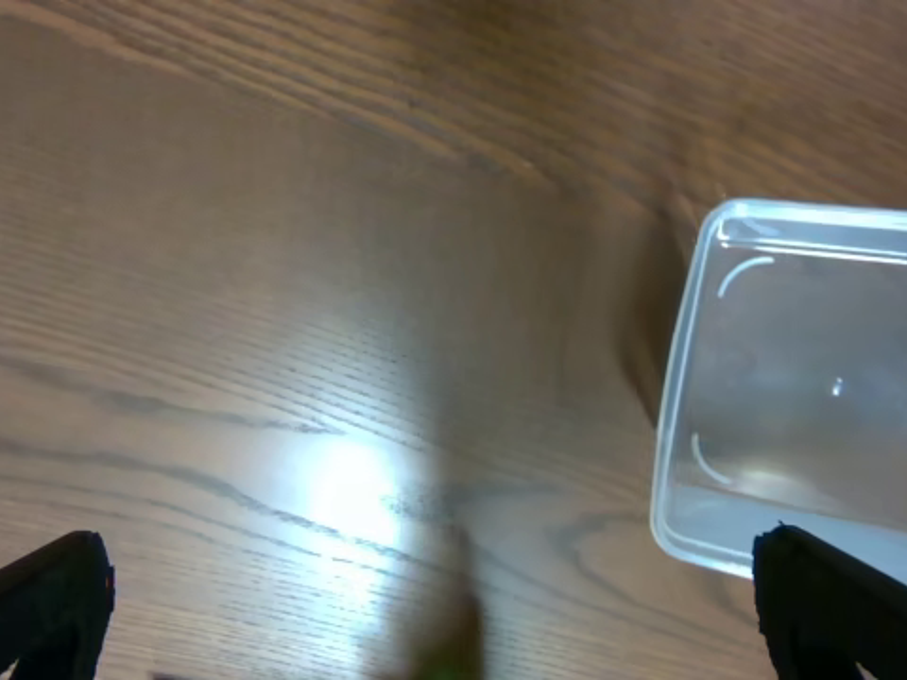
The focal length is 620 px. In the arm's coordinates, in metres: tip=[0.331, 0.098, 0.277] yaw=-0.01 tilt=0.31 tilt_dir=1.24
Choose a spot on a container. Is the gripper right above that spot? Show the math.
Container: pixel (858, 418)
Where the gripper would land: (409, 317)
Offset right in the image: about 0.311 m
Offset up in the image: about -0.071 m
Image right, in the arm's axes = (cos(yaw), sin(yaw)) = (cos(-0.01), sin(-0.01)) = (1.000, -0.010)
Image up, in the arm's axes = (-sin(yaw), cos(yaw)) = (0.010, 1.000)
Move = offset right * image right + offset up * image up = 0.311 * (1.000, -0.010) + (-0.071) * (0.010, 1.000) = (0.310, -0.074) m
Goal = tip + move = (0.331, 0.098) + (0.310, -0.074) = (0.641, 0.024) m
Length of the move = sqrt(0.310^2 + (-0.074)^2) = 0.319 m
Lined up (within 0.02 m)? 0.319 >= 0.02, so no
